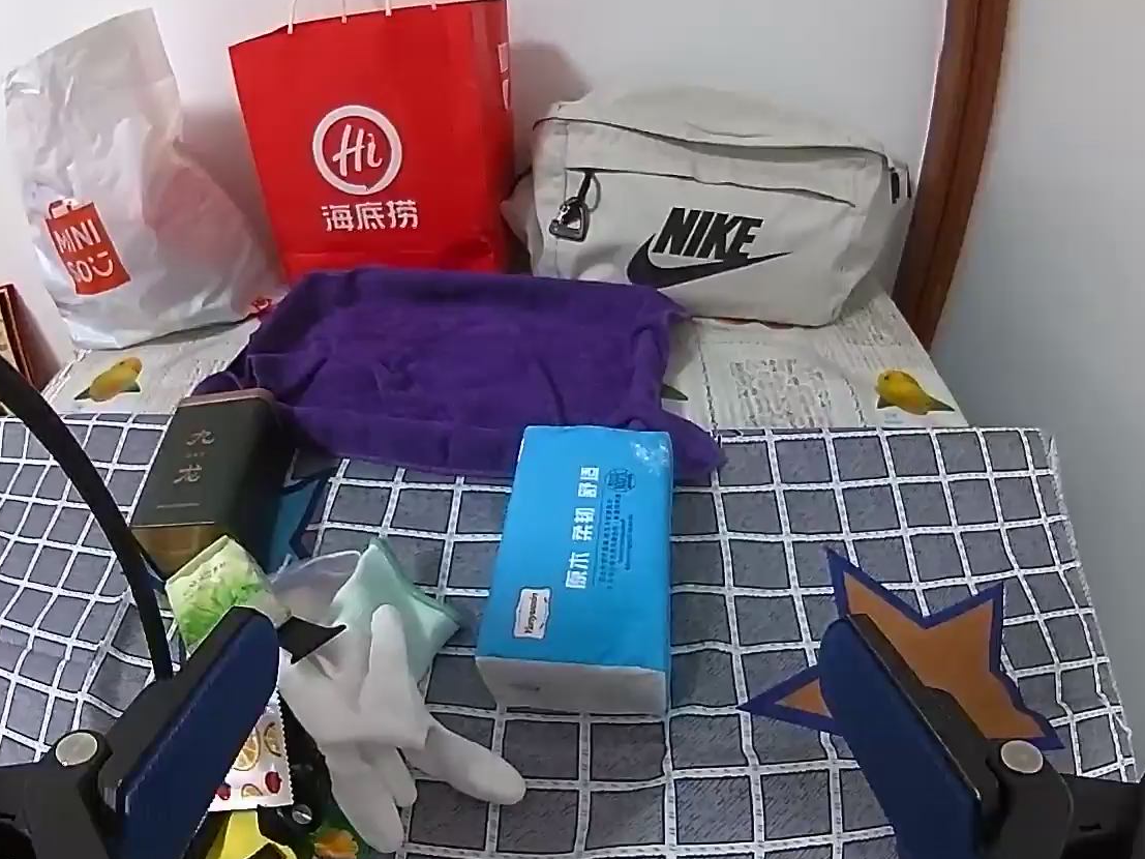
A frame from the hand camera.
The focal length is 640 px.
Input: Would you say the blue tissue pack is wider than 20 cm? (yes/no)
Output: No
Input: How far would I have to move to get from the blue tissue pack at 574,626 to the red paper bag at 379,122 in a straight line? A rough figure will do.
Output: 43 cm
